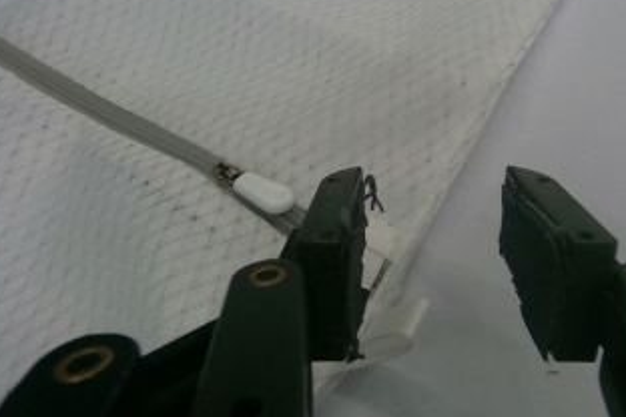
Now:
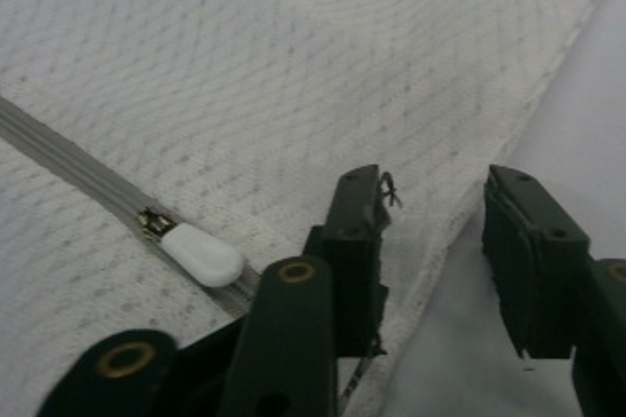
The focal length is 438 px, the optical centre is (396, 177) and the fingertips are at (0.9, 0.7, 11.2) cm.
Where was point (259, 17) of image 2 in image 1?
[293, 31]
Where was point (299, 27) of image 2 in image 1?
[325, 38]
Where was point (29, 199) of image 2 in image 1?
[129, 160]
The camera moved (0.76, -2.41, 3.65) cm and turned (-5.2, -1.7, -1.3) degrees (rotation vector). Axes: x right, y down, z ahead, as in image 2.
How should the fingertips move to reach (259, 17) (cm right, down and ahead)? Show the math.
In image 1: (293, 31)
Lens distortion: small
Corrected for the turn = (293, 31) rotated by (5.2, 1.7, 1.3) degrees = (307, -16)
Parallax in x = 307 - 259 = 48 px
Pixels from centre = 307 - 396 = -89 px
Depth = (focal length · move right - pixels from centre · move ahead) / parallax = (438 · 0.76 - (-89) · 3.65) / 48 = (332.88 - (-324.85)) / 48 = 657.73 / 48 = 13.7 cm
Right of the camera = (x - centre x) · depth / focal length = (259 - 396) · 13.7 / 438 = -4.3 cm
Down from the camera = (y - centre y) · depth / focal length = (17 - 177) · 13.7 / 438 = -5.0 cm
From the fingertips = (right, down, depth) - fingertips = (-4.3, -5.0, 13.7) - (0.9, 0.7, 11.2) = (-5.2, -5.7, 2.5) cm
Would the fingertips close on that exact spot? no
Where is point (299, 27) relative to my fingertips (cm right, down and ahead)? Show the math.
In image 1: (325, 38)
Lens distortion: small
Corrected for the turn = (325, 38) rotated by (5.2, 1.7, 1.3) degrees = (340, -8)
Parallax in x = 340 - 299 = 41 px
Pixels from centre = 340 - 396 = -56 px
Depth = (focal length · move right - pixels from centre · move ahead) / parallax = (438 · 0.76 - (-56) · 3.65) / 41 = (332.88 - (-204.4)) / 41 = 537.28 / 41 = 13.1 cm
Right of the camera = (x - centre x) · depth / focal length = (299 - 396) · 13.1 / 438 = -2.9 cm
Down from the camera = (y - centre y) · depth / focal length = (27 - 177) · 13.1 / 438 = -4.5 cm
From the fingertips = (right, down, depth) - fingertips = (-2.9, -4.5, 13.1) - (0.9, 0.7, 11.2) = (-3.8, -5.2, 1.9) cm
Would the fingertips close on that exact spot? no
